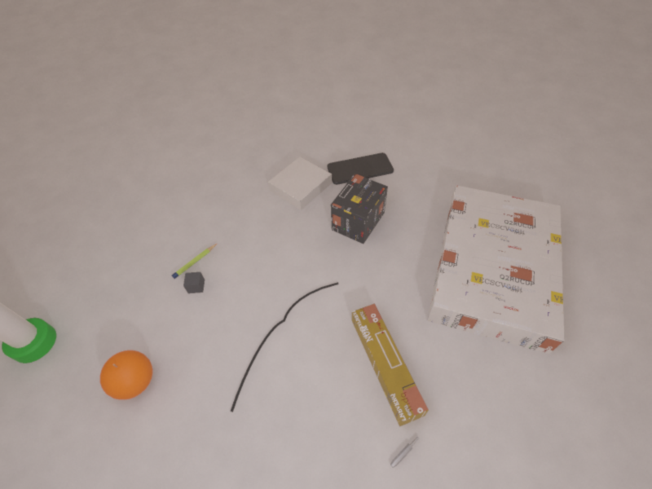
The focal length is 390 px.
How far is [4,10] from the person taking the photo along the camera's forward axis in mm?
1587

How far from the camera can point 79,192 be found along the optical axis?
93.7 centimetres

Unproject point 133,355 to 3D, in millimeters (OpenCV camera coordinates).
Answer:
(-307, 177, 622)

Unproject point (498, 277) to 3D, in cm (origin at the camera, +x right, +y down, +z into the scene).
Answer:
(30.4, 5.8, 68.8)

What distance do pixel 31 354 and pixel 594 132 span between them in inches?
52.36

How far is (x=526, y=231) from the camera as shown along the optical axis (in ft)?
2.447

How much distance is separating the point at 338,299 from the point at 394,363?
6.60 inches

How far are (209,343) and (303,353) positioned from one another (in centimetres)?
16.9

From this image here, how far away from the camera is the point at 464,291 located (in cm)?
67.4

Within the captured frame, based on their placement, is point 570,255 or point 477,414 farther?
point 570,255

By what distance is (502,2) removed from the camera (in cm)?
147.4

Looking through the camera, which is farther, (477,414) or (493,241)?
(493,241)

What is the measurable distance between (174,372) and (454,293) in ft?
1.633

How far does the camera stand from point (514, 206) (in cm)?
78.5

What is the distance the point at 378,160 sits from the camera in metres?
0.955

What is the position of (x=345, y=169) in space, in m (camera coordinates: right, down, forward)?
(0.048, -0.182, 0.942)

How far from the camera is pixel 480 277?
689 mm

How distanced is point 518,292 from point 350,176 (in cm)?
44.7

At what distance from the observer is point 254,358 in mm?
672

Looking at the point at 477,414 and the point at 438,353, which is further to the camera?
the point at 438,353

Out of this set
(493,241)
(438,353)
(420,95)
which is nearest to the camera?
(438,353)

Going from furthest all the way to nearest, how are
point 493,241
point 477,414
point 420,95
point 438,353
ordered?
1. point 420,95
2. point 493,241
3. point 438,353
4. point 477,414

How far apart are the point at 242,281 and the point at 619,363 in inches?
26.66
